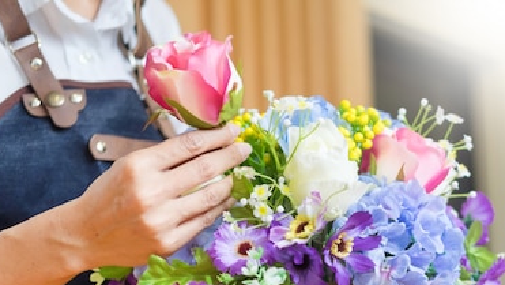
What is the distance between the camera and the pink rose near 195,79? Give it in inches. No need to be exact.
Depth: 58 inches.
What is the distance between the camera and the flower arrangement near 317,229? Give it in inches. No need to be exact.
Depth: 57 inches.
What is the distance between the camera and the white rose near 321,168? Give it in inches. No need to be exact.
Depth: 56 inches.
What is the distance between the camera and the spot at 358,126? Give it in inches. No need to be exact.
Depth: 61 inches.
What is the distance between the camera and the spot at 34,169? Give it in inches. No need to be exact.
Depth: 67 inches.
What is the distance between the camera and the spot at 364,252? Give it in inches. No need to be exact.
Depth: 56 inches.
